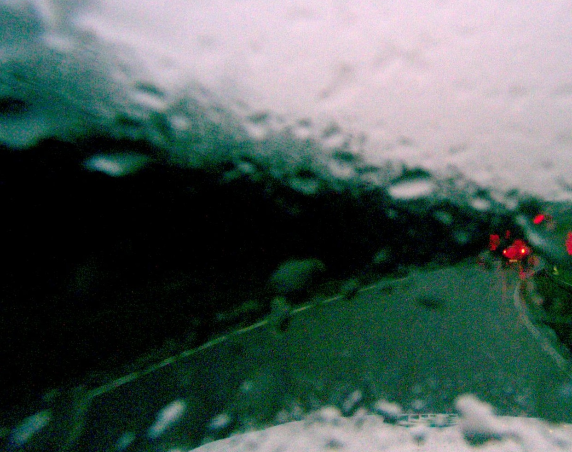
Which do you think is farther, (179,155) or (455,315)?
(179,155)

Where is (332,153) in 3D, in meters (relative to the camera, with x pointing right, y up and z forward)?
(3.19, 4.76, 30.23)

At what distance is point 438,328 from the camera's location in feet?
23.8

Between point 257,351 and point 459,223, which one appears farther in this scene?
point 459,223

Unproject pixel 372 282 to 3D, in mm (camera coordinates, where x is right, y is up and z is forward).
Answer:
(3350, -2141, 17030)

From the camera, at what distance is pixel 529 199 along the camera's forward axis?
1135 cm

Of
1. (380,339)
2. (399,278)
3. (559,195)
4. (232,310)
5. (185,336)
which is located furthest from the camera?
(399,278)

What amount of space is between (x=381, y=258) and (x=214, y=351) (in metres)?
27.6

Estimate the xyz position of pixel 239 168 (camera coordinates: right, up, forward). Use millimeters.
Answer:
(-1918, 2612, 22217)

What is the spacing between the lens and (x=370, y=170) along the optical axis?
31002 mm

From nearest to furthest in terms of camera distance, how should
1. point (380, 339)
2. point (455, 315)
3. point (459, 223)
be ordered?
point (380, 339)
point (455, 315)
point (459, 223)

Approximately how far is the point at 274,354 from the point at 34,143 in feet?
41.8

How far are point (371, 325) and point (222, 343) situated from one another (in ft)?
8.73

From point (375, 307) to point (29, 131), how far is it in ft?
42.6

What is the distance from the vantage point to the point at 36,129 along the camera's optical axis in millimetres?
16569

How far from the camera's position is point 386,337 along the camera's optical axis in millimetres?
6941

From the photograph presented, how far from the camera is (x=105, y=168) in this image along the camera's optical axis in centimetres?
1808

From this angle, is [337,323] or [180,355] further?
[337,323]

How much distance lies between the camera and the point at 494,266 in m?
25.5

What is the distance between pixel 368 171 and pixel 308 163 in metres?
6.75

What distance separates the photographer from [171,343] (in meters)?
7.19

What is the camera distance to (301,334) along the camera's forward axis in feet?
24.2

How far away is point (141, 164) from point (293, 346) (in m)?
16.9
